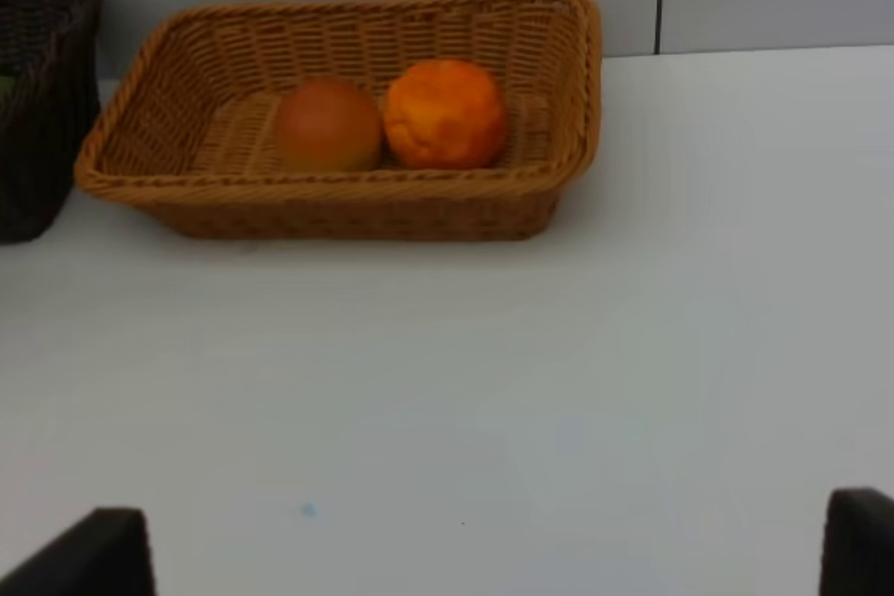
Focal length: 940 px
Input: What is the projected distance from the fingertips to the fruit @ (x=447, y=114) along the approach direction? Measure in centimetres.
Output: 43.9
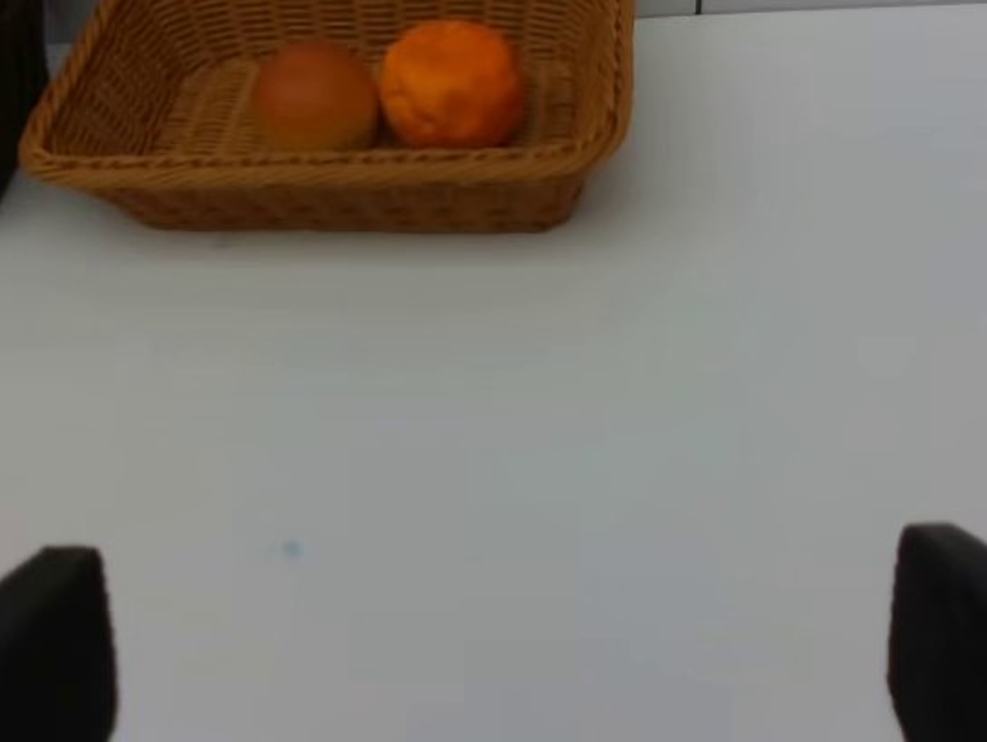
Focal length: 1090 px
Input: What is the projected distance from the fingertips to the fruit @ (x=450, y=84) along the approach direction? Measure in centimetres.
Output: 44.0
